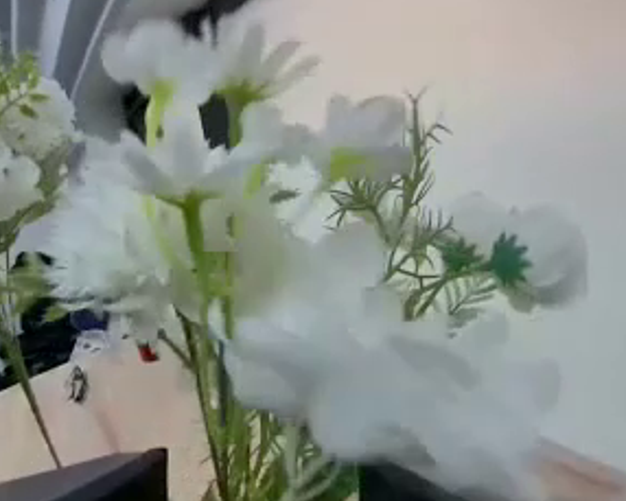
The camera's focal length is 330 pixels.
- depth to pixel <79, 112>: 1.584 m
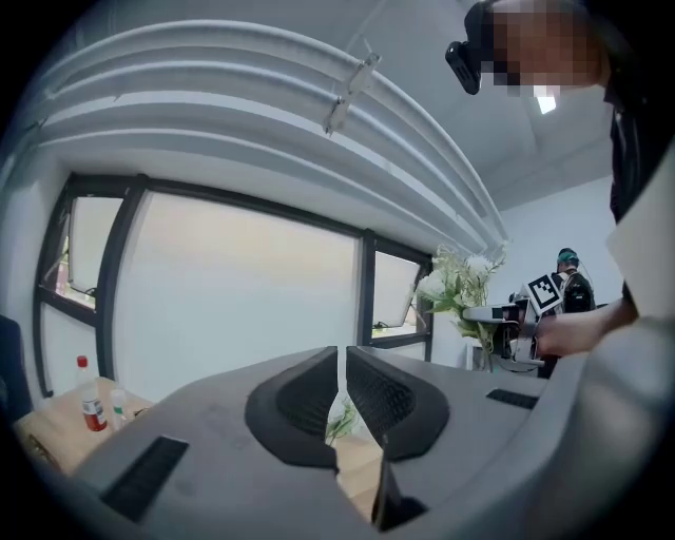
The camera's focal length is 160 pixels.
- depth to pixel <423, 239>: 1.290 m
